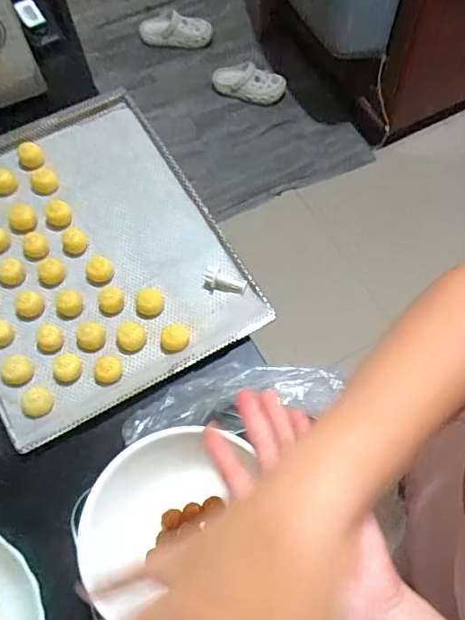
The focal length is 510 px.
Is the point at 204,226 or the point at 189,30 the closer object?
the point at 204,226

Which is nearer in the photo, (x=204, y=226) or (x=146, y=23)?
(x=204, y=226)

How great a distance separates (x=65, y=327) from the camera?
59.9cm

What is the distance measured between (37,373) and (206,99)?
71.27 inches

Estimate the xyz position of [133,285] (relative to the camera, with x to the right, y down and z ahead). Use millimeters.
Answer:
(-115, -25, 621)

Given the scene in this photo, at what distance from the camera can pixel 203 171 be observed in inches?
71.05

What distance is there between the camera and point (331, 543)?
234mm

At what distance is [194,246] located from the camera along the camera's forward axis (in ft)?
2.05

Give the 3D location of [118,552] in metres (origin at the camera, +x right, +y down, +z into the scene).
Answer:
(-0.102, 0.218, 0.442)

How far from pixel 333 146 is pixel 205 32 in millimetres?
659

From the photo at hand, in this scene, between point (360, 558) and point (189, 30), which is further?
point (189, 30)

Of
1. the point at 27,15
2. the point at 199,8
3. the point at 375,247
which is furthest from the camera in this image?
the point at 199,8

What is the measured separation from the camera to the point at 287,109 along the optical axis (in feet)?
6.19

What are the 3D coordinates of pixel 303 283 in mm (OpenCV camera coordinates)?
(274, -90, 1909)

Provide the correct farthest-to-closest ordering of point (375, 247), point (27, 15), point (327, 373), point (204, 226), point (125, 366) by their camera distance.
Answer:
1. point (375, 247)
2. point (27, 15)
3. point (204, 226)
4. point (125, 366)
5. point (327, 373)

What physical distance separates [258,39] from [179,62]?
0.36m

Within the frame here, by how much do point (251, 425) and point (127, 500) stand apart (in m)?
0.19

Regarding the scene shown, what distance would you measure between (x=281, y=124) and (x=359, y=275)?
601 millimetres

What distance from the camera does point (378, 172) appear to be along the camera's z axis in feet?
5.87

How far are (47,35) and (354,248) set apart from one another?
1.29 metres

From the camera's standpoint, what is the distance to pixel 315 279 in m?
1.90

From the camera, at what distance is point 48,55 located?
2.620ft

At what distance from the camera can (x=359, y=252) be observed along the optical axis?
187.2cm
